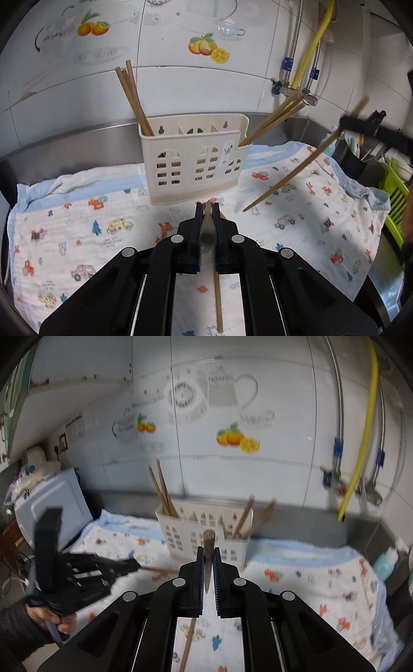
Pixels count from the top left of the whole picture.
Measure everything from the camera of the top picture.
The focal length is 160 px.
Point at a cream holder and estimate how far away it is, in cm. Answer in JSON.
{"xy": [193, 160], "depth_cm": 24.1}
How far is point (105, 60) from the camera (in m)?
0.194
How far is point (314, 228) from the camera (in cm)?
27.2
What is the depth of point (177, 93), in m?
0.310
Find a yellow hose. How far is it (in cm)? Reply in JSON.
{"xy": [306, 59], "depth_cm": 32.9}
